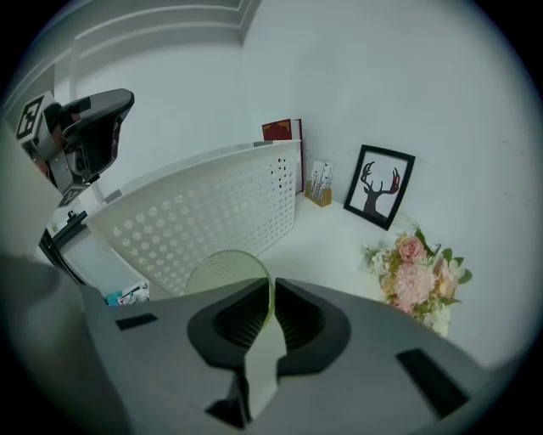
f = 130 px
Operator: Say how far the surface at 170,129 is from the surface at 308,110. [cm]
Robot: 61.2 cm
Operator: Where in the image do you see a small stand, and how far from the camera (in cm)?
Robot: 319,182, 41.5 cm
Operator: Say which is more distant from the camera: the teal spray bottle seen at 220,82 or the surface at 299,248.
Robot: I don't see a teal spray bottle.
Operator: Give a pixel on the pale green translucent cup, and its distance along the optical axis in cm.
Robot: 223,267, 12.3 cm
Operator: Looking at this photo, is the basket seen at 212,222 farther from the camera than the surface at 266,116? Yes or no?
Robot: No
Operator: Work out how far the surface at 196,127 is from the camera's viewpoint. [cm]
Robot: 51.1 cm
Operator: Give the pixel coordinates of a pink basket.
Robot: This image doesn't seem to have a pink basket in it.
